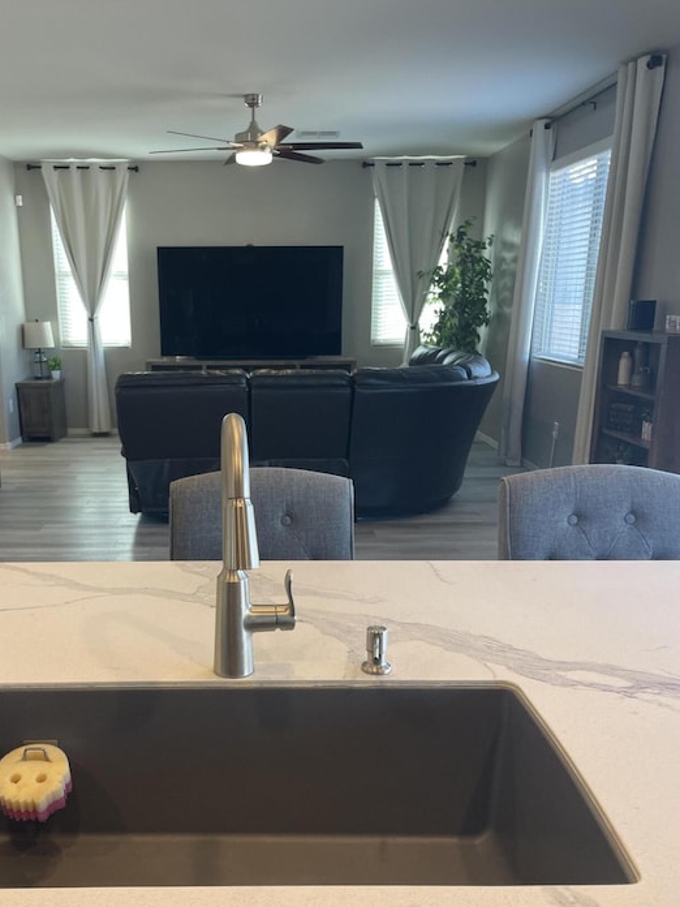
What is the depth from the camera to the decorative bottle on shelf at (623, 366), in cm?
429.3
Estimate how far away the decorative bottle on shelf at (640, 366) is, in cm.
423.0
